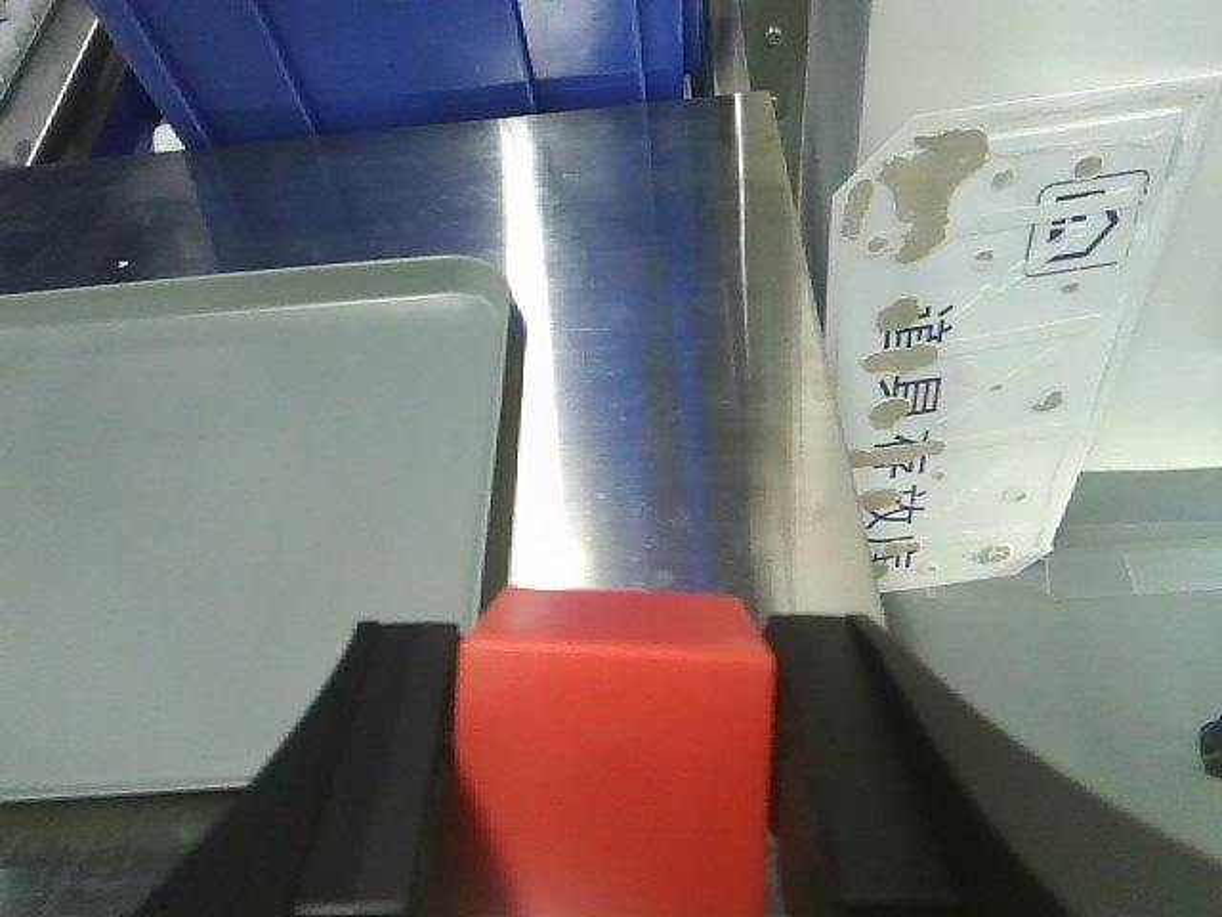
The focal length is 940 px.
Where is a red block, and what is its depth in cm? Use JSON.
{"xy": [615, 738], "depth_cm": 9.5}
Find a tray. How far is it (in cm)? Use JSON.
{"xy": [230, 518], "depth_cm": 36.4}
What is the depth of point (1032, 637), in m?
1.142
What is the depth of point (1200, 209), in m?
0.846
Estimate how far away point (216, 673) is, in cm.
32.1
